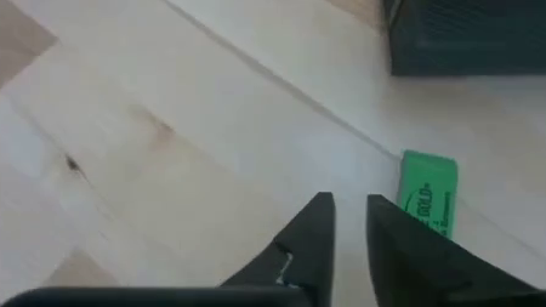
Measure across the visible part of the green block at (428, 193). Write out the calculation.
Actual size ≈ 2.0 cm
Edges: (400, 190), (455, 196)
Size in pixels = √((455 - 400)² + (196 - 190)²) = 55 px
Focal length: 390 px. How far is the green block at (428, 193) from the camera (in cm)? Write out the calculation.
Depth = focal length · actual size / size in pixels = 390 · 2.0 / 55 = 14.2 cm
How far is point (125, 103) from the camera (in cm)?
15.8
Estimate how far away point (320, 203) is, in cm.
9.8
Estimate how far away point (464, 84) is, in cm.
16.3
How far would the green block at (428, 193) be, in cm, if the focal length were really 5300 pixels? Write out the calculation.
Depth = focal length · actual size / size in pixels = 5300 · 2.0 / 55 = 192.7 cm
